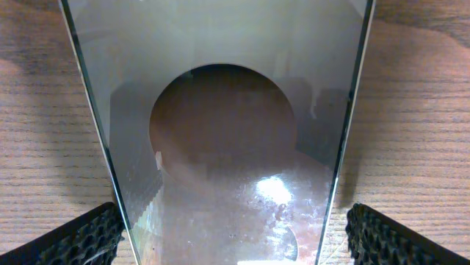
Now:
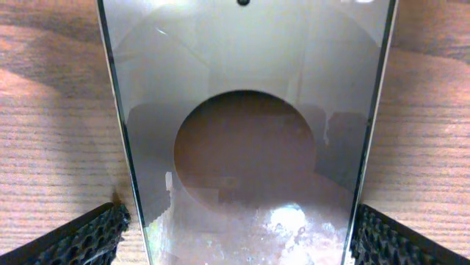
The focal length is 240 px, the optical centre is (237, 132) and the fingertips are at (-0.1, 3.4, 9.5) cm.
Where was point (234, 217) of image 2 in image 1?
[215, 195]
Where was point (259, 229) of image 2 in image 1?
[241, 206]
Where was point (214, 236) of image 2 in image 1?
[199, 214]
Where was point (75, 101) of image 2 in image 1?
[39, 77]
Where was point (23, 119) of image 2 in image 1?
out of view
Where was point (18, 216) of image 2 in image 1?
out of view
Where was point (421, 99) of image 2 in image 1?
[403, 73]
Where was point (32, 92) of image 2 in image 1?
out of view
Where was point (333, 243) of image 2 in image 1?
[313, 218]
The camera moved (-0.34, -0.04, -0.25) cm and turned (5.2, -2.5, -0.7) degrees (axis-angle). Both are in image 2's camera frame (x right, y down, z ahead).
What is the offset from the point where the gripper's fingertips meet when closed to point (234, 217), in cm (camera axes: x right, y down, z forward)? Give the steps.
In image 1: (215, 195)
Lens distortion: small
Without the rotation = (215, 195) rotated by (-5.2, 2.5, 0.7) degrees = (224, 218)
Shift in x = 224 - 234 = -10 px
Pixels from centre = 224 - 237 = -13 px
Depth = (focal length × move right - pixels from centre × move ahead) / shift = (240 × (-0.34) - (-13) × (-0.25)) / (-10) = (-81.6 - 3.25) / (-10) = -84.85 / (-10) = 8.5 cm
Right of the camera = (x - centre x) × depth / focal length = (234 - 237) × 8.5 / 240 = -0.1 cm
Down from the camera = (y - centre y) × depth / focal length = (217 - 132) × 8.5 / 240 = 3.0 cm
From the fingertips = (right, down, depth) - fingertips = (-0.1, 3.0, 8.5) - (-0.1, 3.4, 9.5) = (0.0, -0.4, -1.0) cm
Between the fingers? yes
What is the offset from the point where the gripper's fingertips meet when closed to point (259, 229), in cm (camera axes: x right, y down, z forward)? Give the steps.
In image 1: (241, 206)
Lens distortion: small
Without the rotation = (241, 206) rotated by (-5.2, 2.5, 0.7) degrees = (251, 231)
Shift in x = 251 - 259 = -8 px, too small to triangulate
Estimated depth ≈ 8.6 cm
Right of the camera = (x - centre x) × depth / focal length = (259 - 237) × 8.6 / 240 = 0.8 cm
Down from the camera = (y - centre y) × depth / focal length = (229 - 132) × 8.6 / 240 = 3.5 cm
From the fingertips = (right, down, depth) - fingertips = (0.8, 3.5, 8.6) - (-0.1, 3.4, 9.5) = (0.9, 0.1, -0.9) cm
Between the fingers? yes
